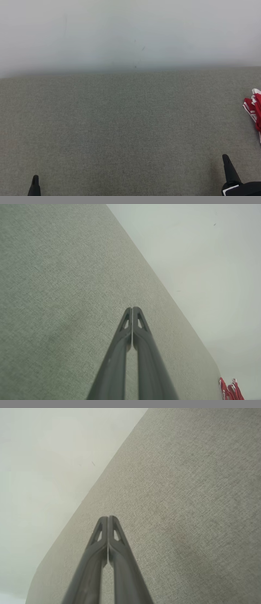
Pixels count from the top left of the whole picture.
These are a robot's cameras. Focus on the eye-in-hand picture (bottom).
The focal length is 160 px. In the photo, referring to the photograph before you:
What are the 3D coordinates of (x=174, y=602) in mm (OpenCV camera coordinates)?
(44, 97, 155)

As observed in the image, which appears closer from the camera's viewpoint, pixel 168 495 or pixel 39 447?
pixel 168 495

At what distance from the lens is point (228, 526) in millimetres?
152

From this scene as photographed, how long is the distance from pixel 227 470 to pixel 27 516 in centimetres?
71.8

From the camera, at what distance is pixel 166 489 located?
0.229 meters

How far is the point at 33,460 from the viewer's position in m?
0.541

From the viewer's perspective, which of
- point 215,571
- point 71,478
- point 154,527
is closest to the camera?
point 215,571

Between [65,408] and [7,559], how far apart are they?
759mm

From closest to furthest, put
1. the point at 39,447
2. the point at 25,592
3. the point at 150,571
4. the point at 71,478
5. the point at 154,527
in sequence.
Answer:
the point at 150,571 < the point at 154,527 < the point at 39,447 < the point at 71,478 < the point at 25,592

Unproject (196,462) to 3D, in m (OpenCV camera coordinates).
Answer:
(0.084, -0.055, 0.212)

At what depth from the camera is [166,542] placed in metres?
0.193

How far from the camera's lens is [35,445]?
0.520m

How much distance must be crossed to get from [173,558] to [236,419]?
177 mm

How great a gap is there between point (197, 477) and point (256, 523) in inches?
3.37

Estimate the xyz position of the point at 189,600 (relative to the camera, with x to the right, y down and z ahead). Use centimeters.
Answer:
(5.6, 8.9, 14.6)

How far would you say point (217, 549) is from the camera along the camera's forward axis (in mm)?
150

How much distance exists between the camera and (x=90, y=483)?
628mm

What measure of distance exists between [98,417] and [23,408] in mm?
238

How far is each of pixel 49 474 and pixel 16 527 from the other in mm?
307

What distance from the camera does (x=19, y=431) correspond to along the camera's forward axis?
49.0cm

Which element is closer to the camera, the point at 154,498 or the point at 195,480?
the point at 195,480

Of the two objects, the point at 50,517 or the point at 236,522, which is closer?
the point at 236,522

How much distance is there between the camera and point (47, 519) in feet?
2.164
